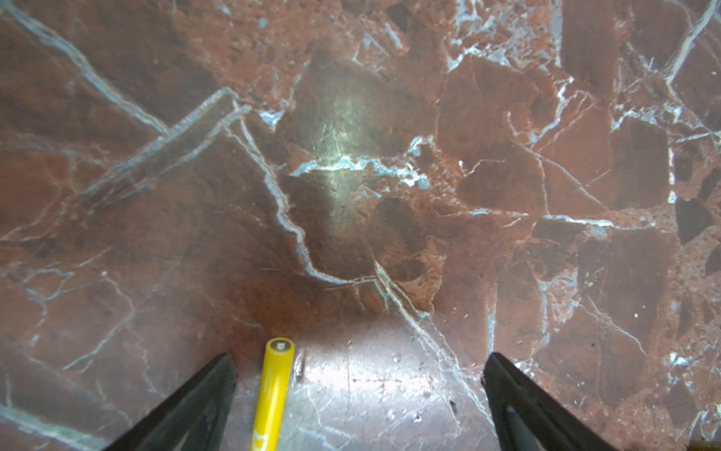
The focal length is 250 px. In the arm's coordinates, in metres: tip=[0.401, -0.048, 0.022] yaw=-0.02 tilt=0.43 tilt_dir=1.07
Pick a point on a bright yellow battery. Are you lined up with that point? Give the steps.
Bright yellow battery: at (279, 348)
Where the gripper would land: (350, 351)
Gap right in the picture: about -0.028 m
Gap up in the picture: about 0.007 m
Picture right, in the arm's axes = (cos(yaw), sin(yaw)) = (cos(-0.02), sin(-0.02)) = (1.000, -0.020)
Picture up, in the arm's axes = (-sin(yaw), cos(yaw)) = (0.020, 1.000)
Move = gap right * picture right + gap up * picture up = -0.028 * (1.000, -0.020) + 0.007 * (0.020, 1.000) = (-0.028, 0.008) m
New position = tip + move = (0.401, -0.048) + (-0.028, 0.008) = (0.373, -0.040) m
Length of the move = sqrt((-0.028)^2 + 0.008^2) = 0.029 m
Lined up (within 0.02 m)? 0.029 >= 0.02, so no
